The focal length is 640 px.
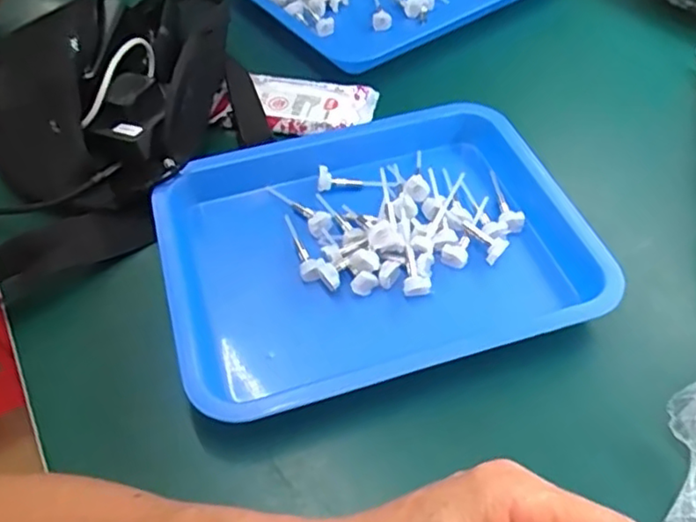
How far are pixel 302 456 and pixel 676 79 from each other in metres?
0.494

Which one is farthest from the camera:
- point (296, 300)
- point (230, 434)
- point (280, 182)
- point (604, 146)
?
point (604, 146)

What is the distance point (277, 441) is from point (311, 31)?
1.403 feet

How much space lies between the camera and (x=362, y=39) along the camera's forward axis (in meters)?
0.648

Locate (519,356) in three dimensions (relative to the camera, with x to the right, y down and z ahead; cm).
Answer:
(10.7, 5.9, 39.9)

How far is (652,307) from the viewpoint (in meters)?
0.433

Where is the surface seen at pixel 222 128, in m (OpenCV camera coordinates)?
(-0.109, -0.115, 0.557)

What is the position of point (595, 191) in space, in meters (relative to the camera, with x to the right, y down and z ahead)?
(0.201, -0.057, 0.520)

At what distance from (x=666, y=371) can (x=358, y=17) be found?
0.454 meters

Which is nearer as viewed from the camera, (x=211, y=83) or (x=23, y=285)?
(x=23, y=285)

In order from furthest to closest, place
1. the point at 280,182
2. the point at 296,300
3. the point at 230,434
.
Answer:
1. the point at 280,182
2. the point at 296,300
3. the point at 230,434

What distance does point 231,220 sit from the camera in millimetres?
487

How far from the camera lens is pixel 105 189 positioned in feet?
1.606

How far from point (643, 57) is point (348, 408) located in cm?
47.8

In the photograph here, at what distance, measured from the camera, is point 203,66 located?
0.528 meters

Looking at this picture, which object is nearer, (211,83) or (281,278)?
(281,278)

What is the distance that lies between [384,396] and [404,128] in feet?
0.771

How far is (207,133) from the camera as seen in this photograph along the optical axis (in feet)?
1.818

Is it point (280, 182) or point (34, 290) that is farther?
point (280, 182)

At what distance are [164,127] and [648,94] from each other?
1.441 ft

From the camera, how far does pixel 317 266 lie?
1.441 ft

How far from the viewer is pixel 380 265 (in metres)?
0.439

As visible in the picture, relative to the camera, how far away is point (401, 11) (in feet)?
2.191
